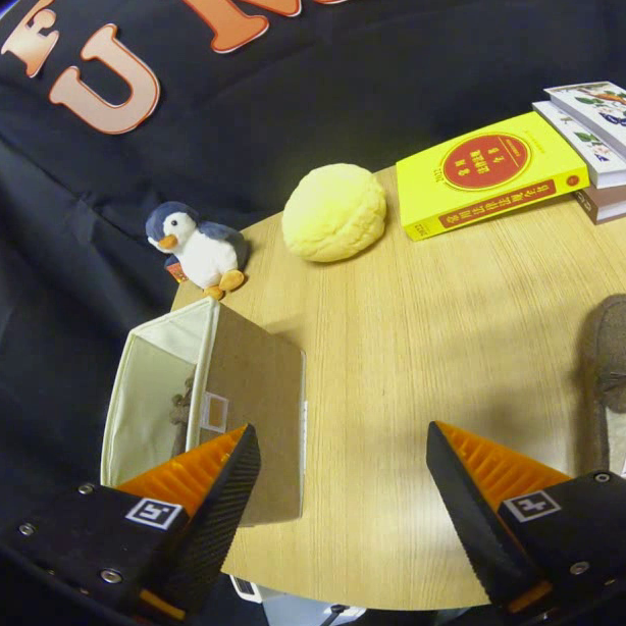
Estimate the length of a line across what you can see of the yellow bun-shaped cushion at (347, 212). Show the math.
Real size ~ 14.2 cm
Endpoints: (283, 212), (384, 212)
Size in pixels = 384 - 283 = 101 px
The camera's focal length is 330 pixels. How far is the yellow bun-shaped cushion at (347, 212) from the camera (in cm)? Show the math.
Depth = focal length * real size / size in pixels = 330 * 14.2 / 101 = 46.4 cm
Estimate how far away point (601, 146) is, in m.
0.31
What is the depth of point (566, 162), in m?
0.32
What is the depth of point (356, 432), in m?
0.35
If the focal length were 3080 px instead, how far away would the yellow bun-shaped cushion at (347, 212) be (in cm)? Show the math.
Depth = focal length * real size / size in pixels = 3080 * 14.2 / 101 = 433.0 cm
